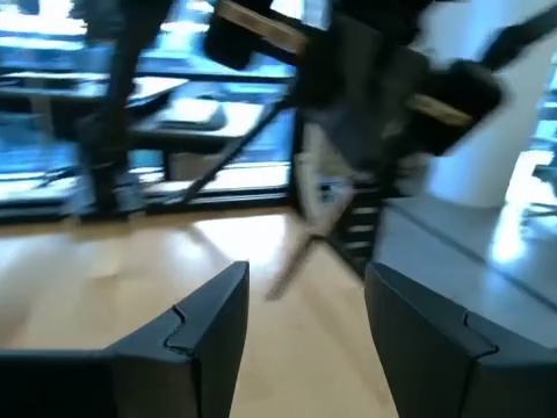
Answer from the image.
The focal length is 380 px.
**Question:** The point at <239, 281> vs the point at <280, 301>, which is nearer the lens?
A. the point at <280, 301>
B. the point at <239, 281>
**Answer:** B.

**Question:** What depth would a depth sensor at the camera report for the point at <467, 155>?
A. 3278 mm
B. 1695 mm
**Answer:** A.

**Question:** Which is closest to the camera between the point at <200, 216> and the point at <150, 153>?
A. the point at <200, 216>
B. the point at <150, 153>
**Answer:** A.

